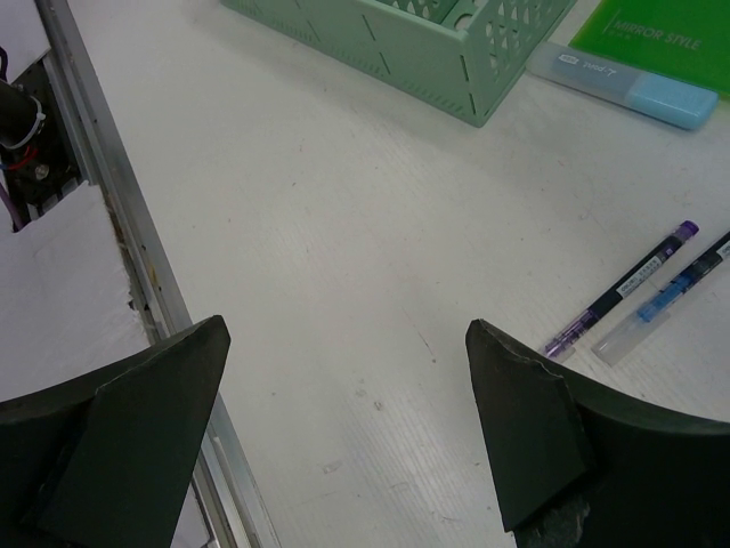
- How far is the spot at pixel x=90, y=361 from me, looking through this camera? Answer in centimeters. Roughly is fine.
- 40 cm
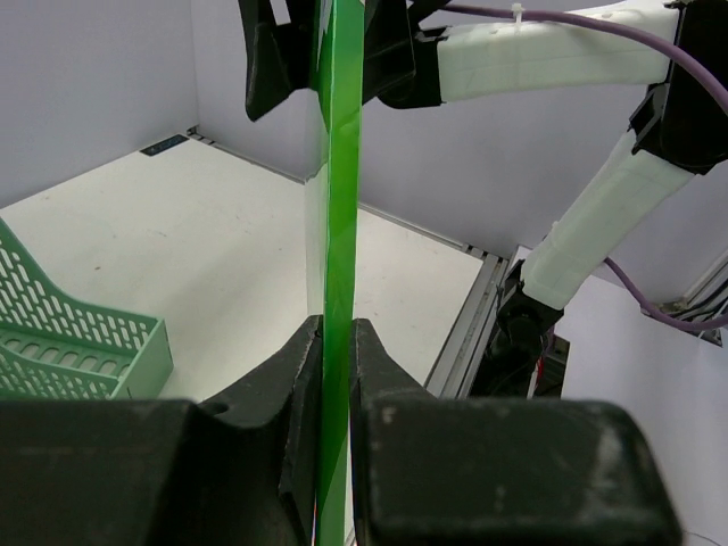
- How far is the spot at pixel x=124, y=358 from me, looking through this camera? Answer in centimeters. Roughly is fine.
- 52 cm
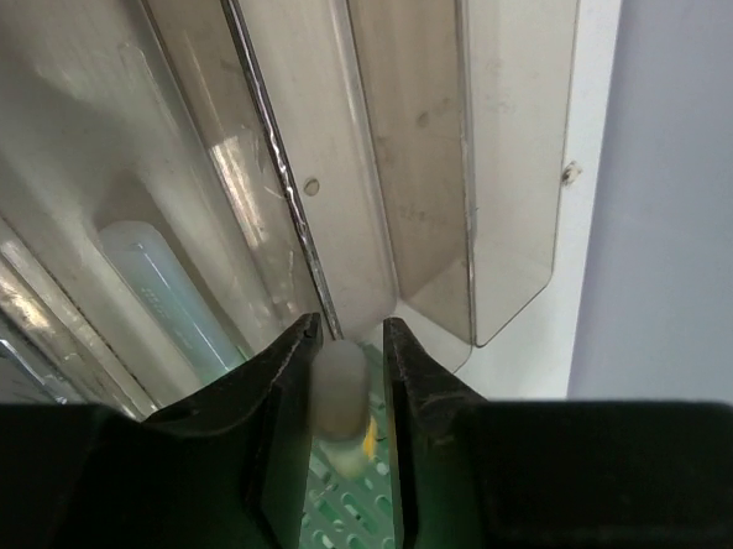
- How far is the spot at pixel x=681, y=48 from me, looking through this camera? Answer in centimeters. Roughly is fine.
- 33 cm
